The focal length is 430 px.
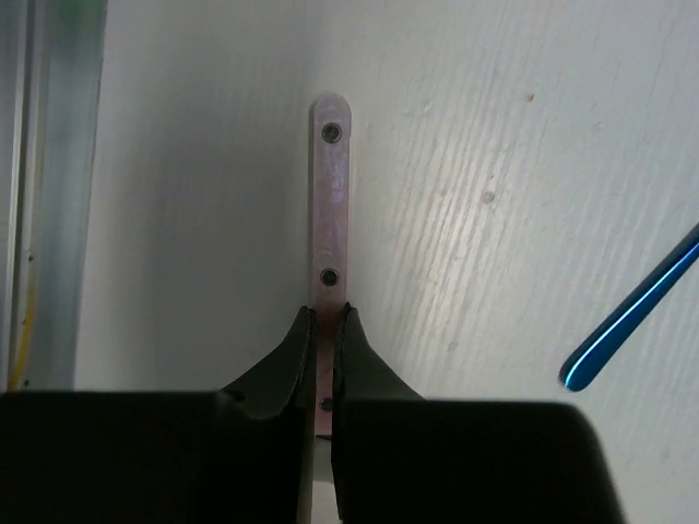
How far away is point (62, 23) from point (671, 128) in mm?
202

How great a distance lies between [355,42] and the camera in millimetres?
135

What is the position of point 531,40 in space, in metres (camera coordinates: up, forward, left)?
(0.073, 0.136, -0.058)

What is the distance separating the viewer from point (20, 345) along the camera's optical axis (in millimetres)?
159

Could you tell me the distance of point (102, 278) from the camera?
5.88 inches

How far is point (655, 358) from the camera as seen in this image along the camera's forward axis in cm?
15.8

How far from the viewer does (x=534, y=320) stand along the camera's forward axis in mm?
154

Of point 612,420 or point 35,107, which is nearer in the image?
point 35,107

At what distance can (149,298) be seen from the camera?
0.494ft

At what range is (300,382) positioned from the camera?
0.09 meters

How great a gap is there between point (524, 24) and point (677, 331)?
4.79 inches

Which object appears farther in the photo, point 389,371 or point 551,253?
point 551,253

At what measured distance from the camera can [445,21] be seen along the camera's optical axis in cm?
13.4

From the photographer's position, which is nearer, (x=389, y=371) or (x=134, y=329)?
(x=389, y=371)

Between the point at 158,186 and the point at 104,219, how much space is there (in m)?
0.02

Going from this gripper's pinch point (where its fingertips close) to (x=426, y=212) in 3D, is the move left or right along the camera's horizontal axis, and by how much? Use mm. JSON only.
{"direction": "right", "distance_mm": 32}

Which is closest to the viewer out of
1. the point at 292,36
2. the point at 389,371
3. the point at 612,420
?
the point at 389,371

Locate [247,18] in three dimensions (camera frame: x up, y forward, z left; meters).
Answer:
(0.079, 0.134, 0.032)

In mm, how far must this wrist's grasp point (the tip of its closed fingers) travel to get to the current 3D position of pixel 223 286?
39

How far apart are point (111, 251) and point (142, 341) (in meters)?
0.03

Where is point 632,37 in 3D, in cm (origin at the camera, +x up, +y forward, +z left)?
(7.4, 13.6, -9.1)

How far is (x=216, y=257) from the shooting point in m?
0.15

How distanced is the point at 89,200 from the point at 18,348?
0.07 metres

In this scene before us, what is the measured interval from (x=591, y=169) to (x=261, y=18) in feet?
0.39

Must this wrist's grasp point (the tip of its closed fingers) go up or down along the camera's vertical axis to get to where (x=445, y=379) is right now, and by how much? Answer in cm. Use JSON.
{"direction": "down", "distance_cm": 2.4}

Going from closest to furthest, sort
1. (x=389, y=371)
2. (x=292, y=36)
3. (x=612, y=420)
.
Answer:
(x=389, y=371)
(x=292, y=36)
(x=612, y=420)

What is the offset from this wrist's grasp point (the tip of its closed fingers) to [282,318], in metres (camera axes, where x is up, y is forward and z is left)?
(-0.001, 0.003, 0.018)
